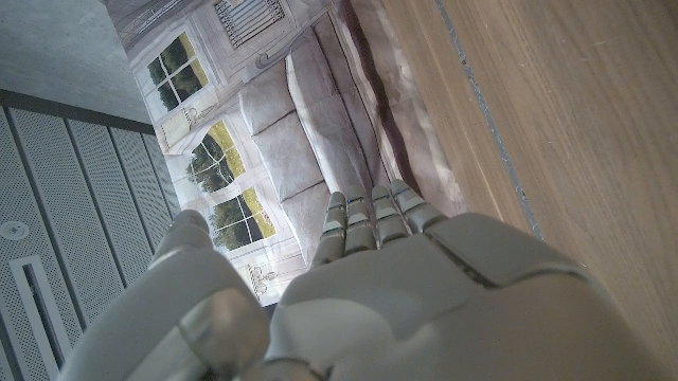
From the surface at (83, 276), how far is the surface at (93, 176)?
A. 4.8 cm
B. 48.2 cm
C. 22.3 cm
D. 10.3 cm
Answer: B
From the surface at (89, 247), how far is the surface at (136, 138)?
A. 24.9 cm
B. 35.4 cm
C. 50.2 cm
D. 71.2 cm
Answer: D
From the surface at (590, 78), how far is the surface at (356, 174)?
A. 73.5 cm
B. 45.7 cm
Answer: B
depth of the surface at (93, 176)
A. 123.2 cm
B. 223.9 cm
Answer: A
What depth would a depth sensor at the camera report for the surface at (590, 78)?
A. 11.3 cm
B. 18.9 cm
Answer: B
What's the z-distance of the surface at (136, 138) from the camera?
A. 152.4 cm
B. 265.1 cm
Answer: A
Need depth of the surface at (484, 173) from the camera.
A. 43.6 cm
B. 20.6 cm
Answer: A
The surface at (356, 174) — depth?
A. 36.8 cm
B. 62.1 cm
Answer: B
